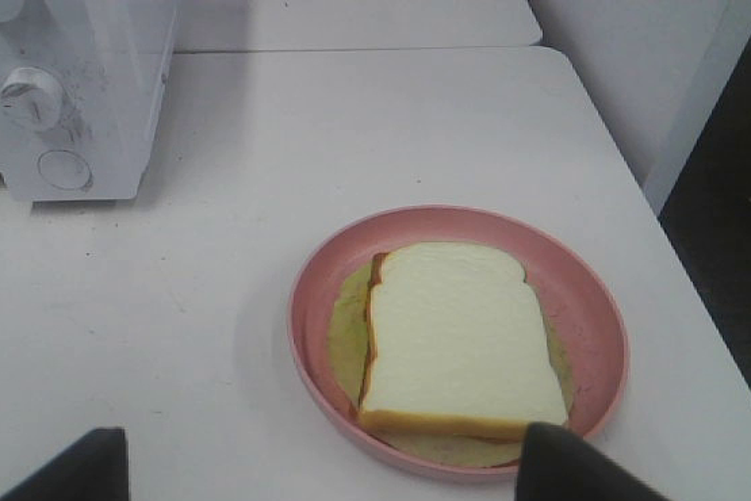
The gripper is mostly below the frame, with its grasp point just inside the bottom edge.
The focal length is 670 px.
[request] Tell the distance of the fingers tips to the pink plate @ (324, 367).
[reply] 0.297 m
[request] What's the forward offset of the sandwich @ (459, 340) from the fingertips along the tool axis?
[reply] 0.247 m
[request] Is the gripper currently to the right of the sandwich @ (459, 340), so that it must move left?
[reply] no
